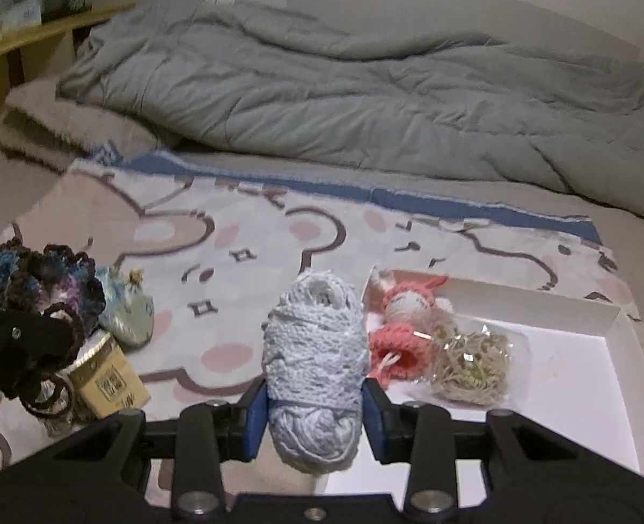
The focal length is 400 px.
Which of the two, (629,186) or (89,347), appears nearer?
(89,347)

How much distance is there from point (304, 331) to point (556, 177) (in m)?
0.786

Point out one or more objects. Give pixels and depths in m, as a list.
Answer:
- yarn ball [315, 361]: 0.124 m
- gold box [111, 382]: 0.292 m
- white box [616, 335]: 0.371 m
- pouch [125, 313]: 0.358 m
- grey duvet [390, 93]: 0.824 m

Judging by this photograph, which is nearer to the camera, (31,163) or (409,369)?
(409,369)

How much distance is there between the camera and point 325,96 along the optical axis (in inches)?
30.80

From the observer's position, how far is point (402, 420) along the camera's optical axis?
0.312 ft

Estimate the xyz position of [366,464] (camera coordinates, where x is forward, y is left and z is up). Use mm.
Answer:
(289, -36, -161)

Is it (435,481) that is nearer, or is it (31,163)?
(435,481)

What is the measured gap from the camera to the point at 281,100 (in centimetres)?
76.2

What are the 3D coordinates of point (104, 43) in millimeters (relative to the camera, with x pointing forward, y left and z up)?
(643, 441, 457)

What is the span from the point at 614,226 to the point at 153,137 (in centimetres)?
96.2

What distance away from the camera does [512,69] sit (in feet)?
2.815

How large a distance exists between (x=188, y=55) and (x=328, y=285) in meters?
0.851

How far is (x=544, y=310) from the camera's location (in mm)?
403

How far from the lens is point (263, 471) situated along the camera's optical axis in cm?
25.9

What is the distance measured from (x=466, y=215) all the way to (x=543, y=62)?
0.624 metres

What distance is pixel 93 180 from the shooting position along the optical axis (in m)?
0.605

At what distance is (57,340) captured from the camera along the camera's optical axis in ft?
0.517
